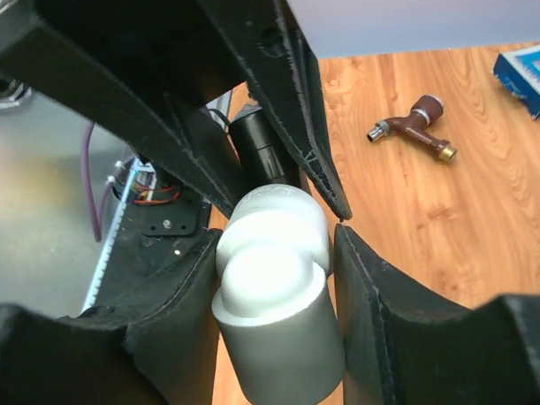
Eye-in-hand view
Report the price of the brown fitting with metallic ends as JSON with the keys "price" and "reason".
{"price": null, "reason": "The photo doesn't show what it costs."}
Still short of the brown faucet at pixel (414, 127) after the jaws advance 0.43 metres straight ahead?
No.
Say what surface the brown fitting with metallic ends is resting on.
A wood-grain surface.
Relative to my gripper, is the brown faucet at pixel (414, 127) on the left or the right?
That's right.
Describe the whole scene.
A black gripper is around a smooth white and grey rounded plastic-looking piece in the foreground. Behind it is a wood-grain surface with a brown fitting that has metallic ends, and part of a blue and white item at the right edge. On the left are a grey surface, a purple cable and some black hardware with thin wires.
